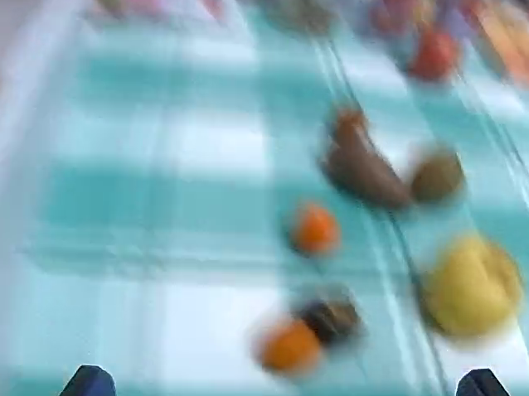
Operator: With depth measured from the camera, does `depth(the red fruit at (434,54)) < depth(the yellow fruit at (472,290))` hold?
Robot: no
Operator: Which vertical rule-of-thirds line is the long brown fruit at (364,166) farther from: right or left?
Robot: left
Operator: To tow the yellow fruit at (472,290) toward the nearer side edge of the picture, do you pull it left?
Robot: no
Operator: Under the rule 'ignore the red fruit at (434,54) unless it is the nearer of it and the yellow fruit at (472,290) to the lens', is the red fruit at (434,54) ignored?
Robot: yes
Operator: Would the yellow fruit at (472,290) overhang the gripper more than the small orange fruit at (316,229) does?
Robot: yes
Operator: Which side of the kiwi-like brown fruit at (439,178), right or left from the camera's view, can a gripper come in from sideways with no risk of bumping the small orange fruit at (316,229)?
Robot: right
